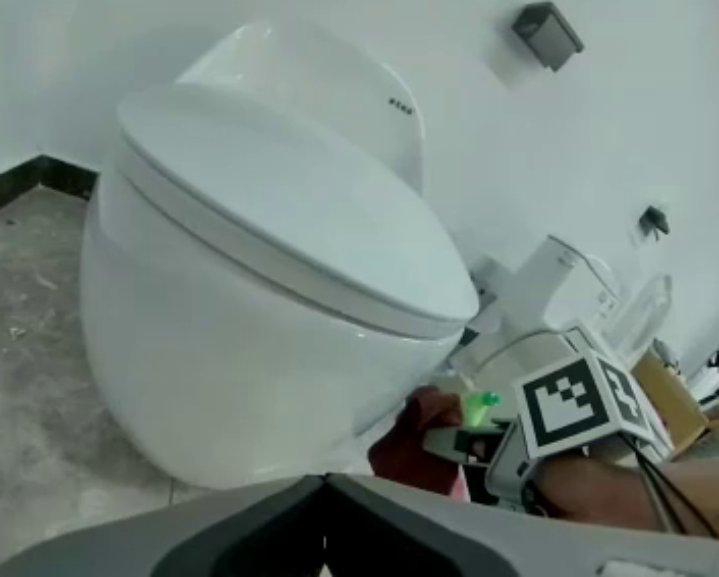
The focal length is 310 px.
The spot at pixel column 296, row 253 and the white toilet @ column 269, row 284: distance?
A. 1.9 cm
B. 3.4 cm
A.
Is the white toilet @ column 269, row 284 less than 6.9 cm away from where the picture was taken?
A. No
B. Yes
A.
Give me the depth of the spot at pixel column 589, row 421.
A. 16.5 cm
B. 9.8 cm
A.
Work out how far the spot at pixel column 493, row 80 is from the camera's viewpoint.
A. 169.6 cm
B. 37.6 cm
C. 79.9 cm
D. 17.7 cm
C.
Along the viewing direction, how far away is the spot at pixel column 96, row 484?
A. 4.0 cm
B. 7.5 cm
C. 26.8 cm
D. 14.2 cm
C.
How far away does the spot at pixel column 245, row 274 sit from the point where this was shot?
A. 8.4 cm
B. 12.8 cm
B.
